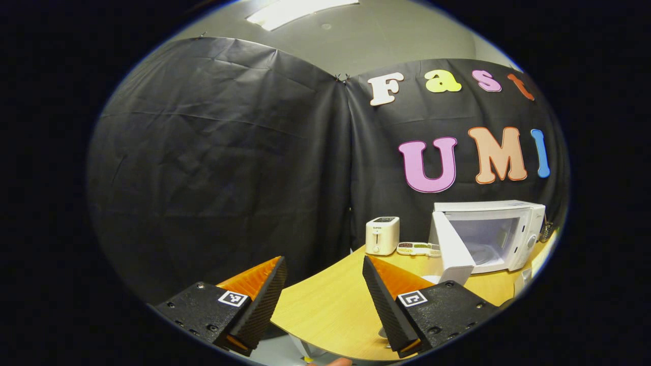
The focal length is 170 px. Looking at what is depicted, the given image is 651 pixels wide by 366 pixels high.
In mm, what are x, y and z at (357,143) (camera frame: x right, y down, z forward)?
(211, -303, 960)

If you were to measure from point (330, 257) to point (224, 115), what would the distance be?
2.864 feet

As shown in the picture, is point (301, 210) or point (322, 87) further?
point (322, 87)

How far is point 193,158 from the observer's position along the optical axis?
1.240ft

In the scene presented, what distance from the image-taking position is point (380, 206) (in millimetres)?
856

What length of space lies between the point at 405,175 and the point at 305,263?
69.3 centimetres

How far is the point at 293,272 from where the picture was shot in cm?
59.8

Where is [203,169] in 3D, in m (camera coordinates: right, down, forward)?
(-0.374, -0.061, 0.402)

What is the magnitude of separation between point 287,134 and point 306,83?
1.397 ft

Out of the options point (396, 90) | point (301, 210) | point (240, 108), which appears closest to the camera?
point (240, 108)

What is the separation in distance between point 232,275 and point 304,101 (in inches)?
36.14

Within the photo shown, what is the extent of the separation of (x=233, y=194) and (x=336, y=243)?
23.63 inches

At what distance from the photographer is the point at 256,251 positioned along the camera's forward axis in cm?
50.3

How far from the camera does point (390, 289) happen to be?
80 mm

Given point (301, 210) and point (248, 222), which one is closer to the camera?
point (248, 222)

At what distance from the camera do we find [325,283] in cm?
40.7

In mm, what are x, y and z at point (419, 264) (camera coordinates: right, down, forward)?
(355, 329, 459)

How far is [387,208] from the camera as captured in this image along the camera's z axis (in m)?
0.828

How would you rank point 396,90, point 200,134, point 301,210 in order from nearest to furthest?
point 200,134, point 301,210, point 396,90

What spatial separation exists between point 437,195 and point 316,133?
689mm

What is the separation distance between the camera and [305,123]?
71.3 centimetres

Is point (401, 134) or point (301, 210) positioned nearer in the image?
point (301, 210)

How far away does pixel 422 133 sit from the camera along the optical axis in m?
0.693
